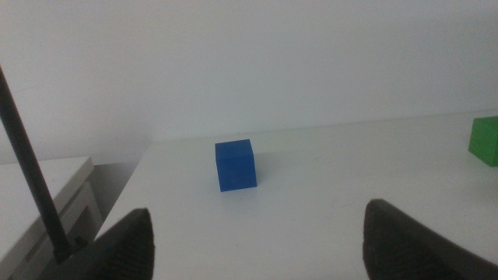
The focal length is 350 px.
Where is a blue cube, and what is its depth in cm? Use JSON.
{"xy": [234, 152], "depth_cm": 48.1}
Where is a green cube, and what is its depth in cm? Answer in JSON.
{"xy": [483, 146], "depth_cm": 48.7}
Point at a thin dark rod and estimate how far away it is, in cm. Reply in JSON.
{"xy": [59, 246], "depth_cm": 47.4}
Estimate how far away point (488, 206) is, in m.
0.399
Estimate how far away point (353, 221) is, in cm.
40.1
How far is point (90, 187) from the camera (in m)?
0.647
